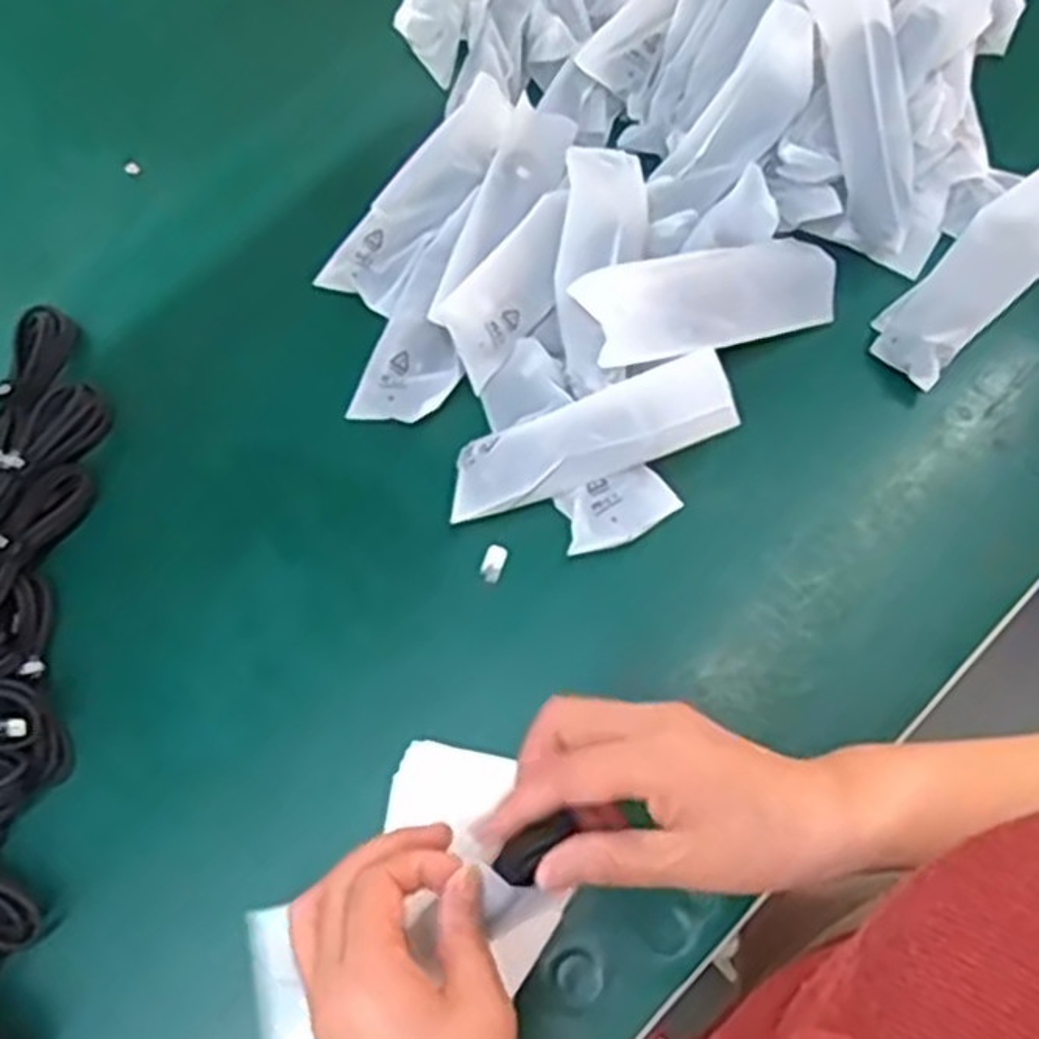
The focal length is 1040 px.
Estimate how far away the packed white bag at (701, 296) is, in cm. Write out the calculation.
Opposite edges: (578, 304), (834, 259)
True span ≈ 14.2 cm
Span in the image = sqrt((834 - 578)^2 + (304 - 259)^2) = 260 px
Distance from the camera = focal length * true span / span in the image = 1040 * 14.2 / 260 = 56.8 cm
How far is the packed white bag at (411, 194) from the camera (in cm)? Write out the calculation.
Opposite edges: (497, 83), (352, 294)
True span ≈ 15.0 cm
Span in the image = sqrt((497 - 352)^2 + (294 - 83)^2) = 256 px
Distance from the camera = focal length * true span / span in the image = 1040 * 15.0 / 256 = 60.9 cm
